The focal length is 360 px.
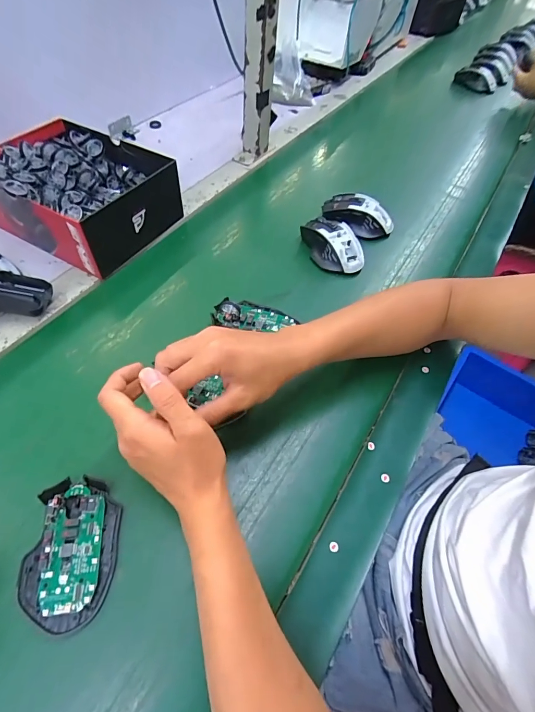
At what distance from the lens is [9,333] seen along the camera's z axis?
0.43 meters

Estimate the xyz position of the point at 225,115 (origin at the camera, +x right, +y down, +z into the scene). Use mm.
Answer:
(-99, -541, 840)

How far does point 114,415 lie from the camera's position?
272 mm

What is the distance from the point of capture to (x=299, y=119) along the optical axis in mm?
838

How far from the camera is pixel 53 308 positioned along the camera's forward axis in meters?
0.46

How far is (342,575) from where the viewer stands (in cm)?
30.4

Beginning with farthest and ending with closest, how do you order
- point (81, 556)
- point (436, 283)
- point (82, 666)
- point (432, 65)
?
point (432, 65), point (436, 283), point (81, 556), point (82, 666)

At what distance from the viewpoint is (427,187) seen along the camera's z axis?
5.415 ft

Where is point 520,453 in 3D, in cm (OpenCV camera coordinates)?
(70.6, 27.8, 102.7)

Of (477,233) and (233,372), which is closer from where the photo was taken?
(233,372)

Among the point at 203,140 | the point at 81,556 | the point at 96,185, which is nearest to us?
the point at 81,556

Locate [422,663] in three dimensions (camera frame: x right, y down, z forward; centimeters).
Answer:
(16.4, 33.0, 37.7)

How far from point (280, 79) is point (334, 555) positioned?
1.00m

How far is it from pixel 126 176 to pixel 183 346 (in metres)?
0.40

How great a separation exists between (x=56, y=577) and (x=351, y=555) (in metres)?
0.25

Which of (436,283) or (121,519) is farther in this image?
(436,283)

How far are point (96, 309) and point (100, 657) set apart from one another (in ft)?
1.21

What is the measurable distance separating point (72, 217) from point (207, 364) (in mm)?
302

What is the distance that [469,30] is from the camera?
146.7cm

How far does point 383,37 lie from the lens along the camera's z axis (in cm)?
106.1

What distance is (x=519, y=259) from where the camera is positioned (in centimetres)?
105.1

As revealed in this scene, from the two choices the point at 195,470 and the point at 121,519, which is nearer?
the point at 195,470

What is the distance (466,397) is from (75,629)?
44.05 inches
